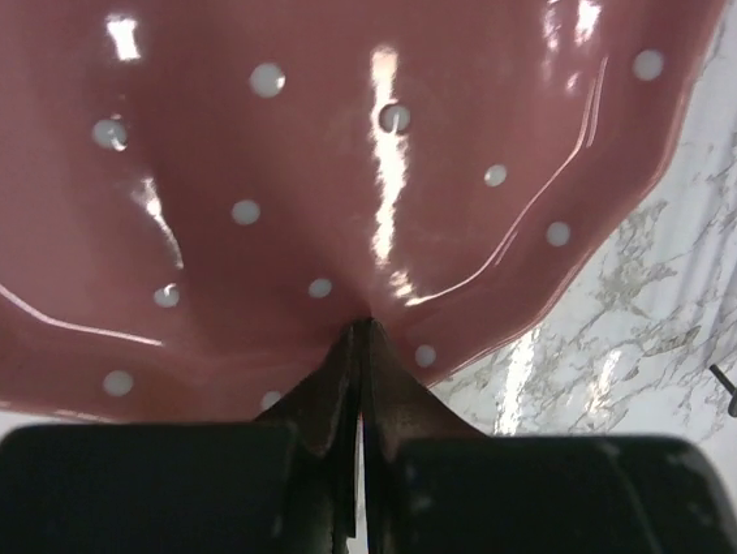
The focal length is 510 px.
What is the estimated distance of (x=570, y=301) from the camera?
0.184m

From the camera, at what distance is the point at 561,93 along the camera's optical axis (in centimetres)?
12.8

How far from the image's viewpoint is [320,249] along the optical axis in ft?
0.438

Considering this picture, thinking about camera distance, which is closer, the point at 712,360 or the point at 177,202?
the point at 177,202

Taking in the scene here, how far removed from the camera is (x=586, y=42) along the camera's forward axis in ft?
0.400

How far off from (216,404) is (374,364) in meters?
0.054

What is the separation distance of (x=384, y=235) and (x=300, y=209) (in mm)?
24

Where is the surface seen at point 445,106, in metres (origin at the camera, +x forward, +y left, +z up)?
(0.122, -0.019, 0.041)

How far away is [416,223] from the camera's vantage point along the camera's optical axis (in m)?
0.136

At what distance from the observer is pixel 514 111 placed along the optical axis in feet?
0.417

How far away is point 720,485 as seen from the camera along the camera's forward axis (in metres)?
0.032

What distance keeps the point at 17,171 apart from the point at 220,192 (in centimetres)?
4.2

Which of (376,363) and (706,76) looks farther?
(706,76)

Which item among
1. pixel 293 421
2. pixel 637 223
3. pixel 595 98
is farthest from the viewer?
pixel 637 223

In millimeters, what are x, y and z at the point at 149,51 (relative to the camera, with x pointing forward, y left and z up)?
(101, 44, 45)

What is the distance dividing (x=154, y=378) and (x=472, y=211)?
0.095m

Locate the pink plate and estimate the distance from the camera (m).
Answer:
(335,149), 0.120 m

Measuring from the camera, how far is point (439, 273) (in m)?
0.146
